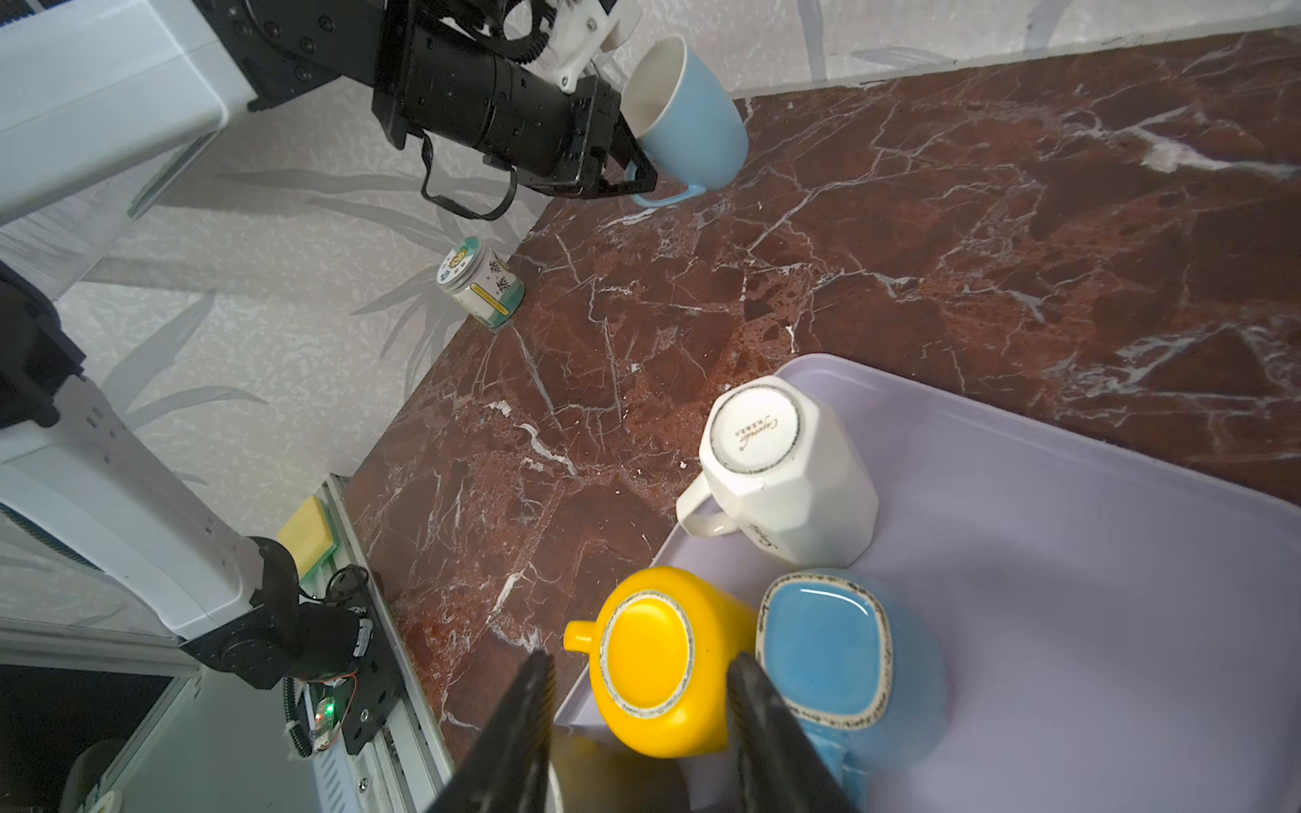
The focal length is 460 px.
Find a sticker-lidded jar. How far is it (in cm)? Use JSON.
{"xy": [476, 278], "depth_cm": 59.3}
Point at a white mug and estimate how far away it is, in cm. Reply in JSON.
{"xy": [788, 484], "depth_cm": 21.0}
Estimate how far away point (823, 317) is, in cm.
37.0
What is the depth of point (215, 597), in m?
0.352
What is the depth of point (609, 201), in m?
0.638
